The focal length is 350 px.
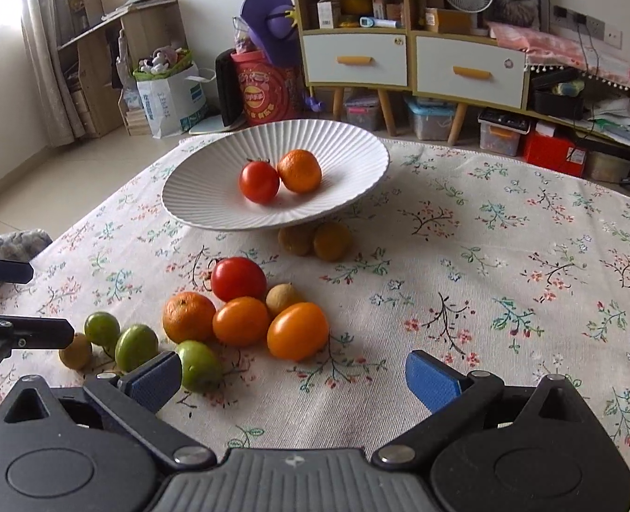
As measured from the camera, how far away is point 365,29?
0.95 meters

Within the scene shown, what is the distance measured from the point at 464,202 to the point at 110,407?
1.038 feet

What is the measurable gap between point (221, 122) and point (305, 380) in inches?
60.18

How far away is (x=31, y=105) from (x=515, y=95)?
8.429ft

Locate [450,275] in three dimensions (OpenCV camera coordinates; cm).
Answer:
(9.6, 1.3, 23.4)

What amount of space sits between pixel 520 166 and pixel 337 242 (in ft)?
0.84

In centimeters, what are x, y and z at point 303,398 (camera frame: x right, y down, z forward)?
(-0.6, 7.8, 17.9)

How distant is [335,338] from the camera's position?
207 mm

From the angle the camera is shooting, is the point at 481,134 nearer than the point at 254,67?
Yes

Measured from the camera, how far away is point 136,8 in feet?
3.76

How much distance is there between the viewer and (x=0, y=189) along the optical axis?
1457 millimetres

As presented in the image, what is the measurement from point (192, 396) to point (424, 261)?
0.18 meters

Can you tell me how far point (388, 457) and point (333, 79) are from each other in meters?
1.25

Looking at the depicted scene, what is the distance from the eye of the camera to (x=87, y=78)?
5.153 feet

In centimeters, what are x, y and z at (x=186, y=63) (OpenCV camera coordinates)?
(-58.3, -91.3, 137.2)

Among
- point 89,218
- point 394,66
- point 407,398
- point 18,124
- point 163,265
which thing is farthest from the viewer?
point 18,124

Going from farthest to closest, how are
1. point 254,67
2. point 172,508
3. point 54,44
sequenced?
point 54,44 > point 254,67 > point 172,508

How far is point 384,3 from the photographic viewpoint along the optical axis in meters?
0.97

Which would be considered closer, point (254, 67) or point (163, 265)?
point (163, 265)

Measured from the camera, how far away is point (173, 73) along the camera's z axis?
1.32 m

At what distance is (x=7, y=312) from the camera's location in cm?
25.2

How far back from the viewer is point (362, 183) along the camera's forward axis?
0.894ft

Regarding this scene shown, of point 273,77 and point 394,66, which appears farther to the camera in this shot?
point 273,77
